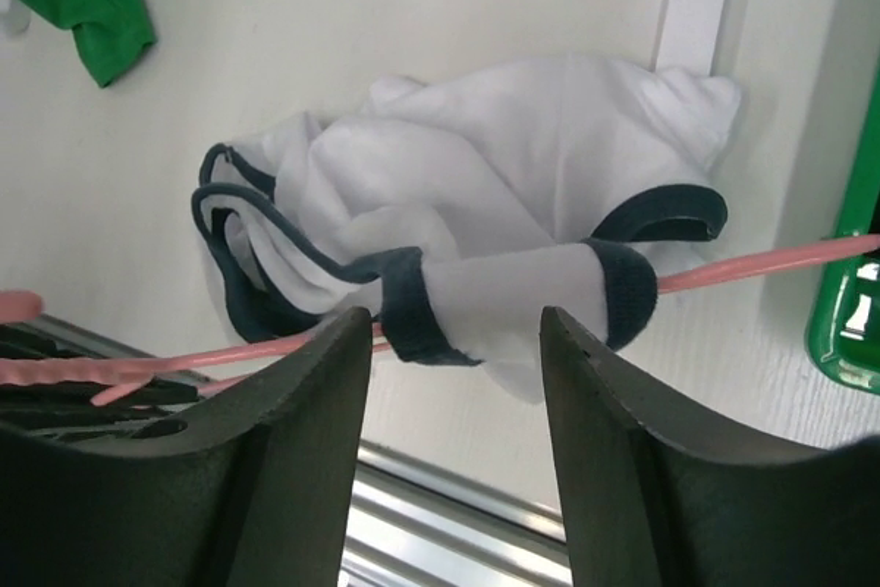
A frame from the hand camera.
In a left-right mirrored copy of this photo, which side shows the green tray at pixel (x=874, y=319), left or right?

Left.

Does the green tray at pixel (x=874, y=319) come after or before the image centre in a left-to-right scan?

After.

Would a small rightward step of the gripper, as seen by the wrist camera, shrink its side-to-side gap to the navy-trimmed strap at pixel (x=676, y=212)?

Yes.

